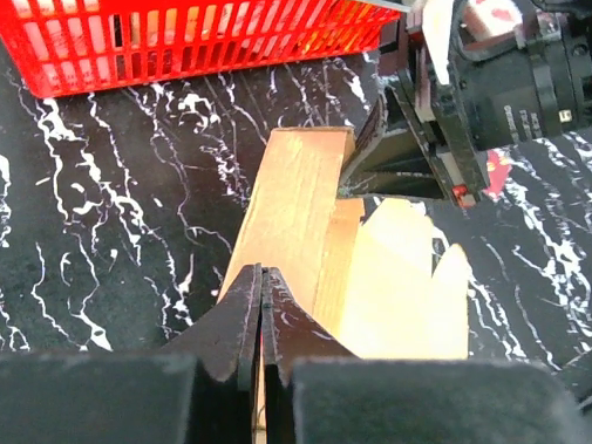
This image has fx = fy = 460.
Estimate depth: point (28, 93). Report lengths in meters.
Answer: Looks like 0.400 meters.
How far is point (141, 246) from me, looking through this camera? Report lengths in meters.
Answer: Roughly 0.383 meters from the viewpoint.
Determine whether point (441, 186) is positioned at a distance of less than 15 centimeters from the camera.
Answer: no
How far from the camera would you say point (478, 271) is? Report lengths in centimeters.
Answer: Roughly 48.0 centimeters.
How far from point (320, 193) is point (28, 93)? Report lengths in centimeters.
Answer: Close to 31.2 centimeters.
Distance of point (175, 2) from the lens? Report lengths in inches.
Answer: Close to 13.4 inches.
